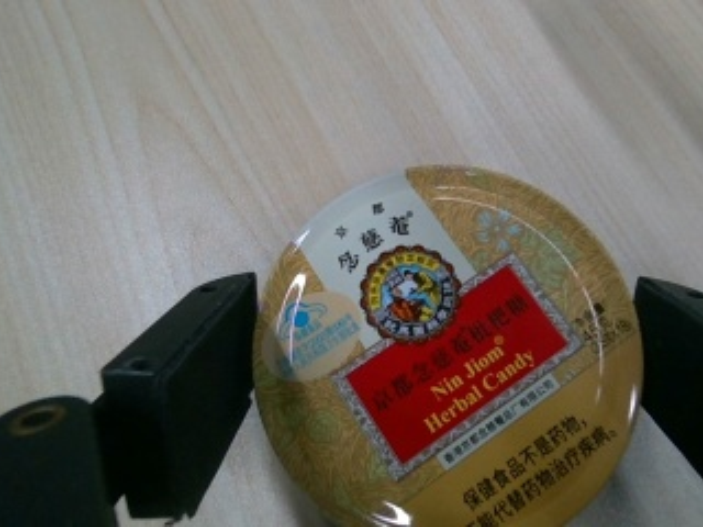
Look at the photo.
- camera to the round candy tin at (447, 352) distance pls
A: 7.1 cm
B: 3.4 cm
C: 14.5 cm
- A
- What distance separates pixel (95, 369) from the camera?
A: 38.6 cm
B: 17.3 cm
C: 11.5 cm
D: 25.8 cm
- C
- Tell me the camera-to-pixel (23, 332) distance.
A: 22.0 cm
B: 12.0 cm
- B
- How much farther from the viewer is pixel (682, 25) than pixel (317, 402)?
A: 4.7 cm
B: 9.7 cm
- A
